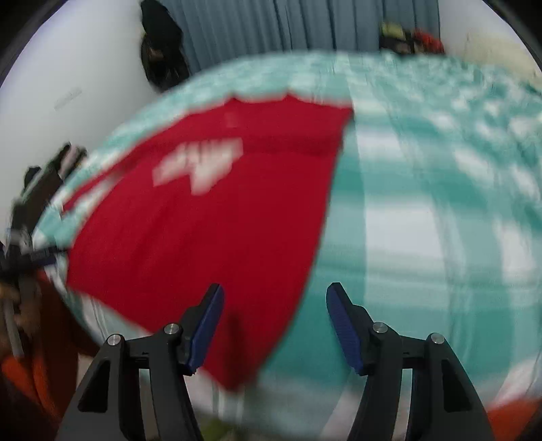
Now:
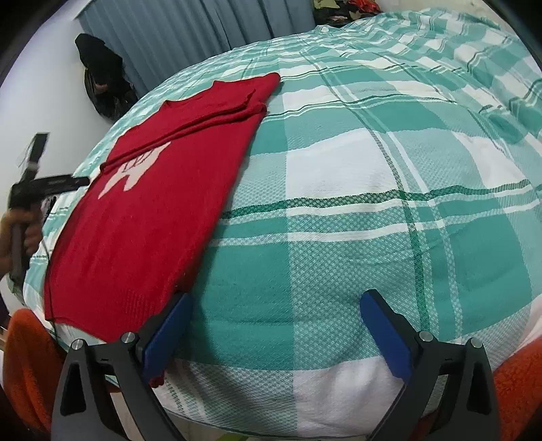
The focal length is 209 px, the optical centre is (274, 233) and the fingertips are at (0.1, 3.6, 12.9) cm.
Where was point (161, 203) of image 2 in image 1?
[241, 227]
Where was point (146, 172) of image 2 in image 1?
[218, 180]
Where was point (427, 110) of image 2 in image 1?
[477, 195]
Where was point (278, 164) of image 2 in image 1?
[357, 221]
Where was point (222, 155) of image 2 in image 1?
[305, 194]
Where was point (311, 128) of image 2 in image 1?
[386, 188]
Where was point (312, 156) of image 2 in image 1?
[386, 221]
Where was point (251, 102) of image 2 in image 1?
[329, 135]
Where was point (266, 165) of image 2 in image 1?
[345, 218]
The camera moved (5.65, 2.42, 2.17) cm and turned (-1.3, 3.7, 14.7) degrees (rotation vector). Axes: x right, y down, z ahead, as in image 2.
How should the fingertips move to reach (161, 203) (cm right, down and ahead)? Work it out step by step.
Match in image 1: (241, 227)
Lens distortion: too large to triangulate
Depth by eye ≈ 16.2 cm
Right of the camera ≈ -9.8 cm
Down from the camera ≈ -2.6 cm
From the fingertips = (right, down, depth) − fingertips = (-9.8, -2.6, 16.2) − (0.1, 3.6, 12.9) = (-9.9, -6.2, 3.3) cm
If I closed now, would that point be between the fingertips? no
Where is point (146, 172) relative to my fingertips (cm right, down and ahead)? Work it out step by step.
Match in image 1: (218, 180)
Lens distortion: too large to triangulate
Depth by eye ≈ 20.8 cm
Right of the camera ≈ -15.3 cm
Down from the camera ≈ -7.2 cm
From the fingertips = (right, down, depth) − fingertips = (-15.3, -7.2, 20.8) − (0.1, 3.6, 12.9) = (-15.4, -10.8, 7.9) cm
If I closed now, would that point be between the fingertips? no
